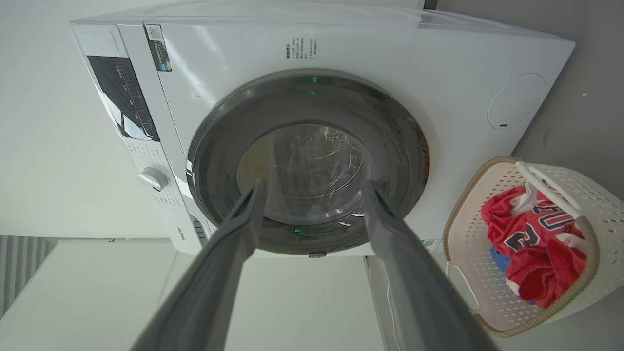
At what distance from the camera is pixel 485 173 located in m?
0.456

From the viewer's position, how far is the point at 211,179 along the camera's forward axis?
1.563 ft

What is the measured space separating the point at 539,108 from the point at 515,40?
198 mm

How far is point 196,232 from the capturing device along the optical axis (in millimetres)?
637

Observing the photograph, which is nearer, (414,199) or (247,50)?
(247,50)

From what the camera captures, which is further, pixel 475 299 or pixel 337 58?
pixel 475 299

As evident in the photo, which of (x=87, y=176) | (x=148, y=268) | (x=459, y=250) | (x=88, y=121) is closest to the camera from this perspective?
(x=459, y=250)

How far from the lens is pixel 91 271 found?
4.640 ft

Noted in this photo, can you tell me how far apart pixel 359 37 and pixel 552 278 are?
1.633 feet

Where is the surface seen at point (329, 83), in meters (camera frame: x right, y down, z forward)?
(0.030, -0.133, 0.356)

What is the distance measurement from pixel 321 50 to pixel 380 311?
134.0 centimetres

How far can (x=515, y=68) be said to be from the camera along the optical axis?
39.9 cm

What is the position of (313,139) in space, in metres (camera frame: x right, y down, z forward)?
(0.009, -0.072, 0.512)

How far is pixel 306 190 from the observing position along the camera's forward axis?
0.610 meters

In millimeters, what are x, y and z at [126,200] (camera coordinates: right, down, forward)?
(-1002, 152, 1295)

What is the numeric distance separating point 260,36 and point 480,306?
63.9cm

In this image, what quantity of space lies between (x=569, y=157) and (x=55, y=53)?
61.04 inches

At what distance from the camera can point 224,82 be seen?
391 mm

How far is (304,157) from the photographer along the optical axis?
542mm

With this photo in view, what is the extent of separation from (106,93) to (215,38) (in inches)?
9.36

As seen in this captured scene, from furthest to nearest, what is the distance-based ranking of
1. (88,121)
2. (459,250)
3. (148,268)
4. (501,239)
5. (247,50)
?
(148,268) → (88,121) → (459,250) → (501,239) → (247,50)

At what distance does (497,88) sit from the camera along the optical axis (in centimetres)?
42.0
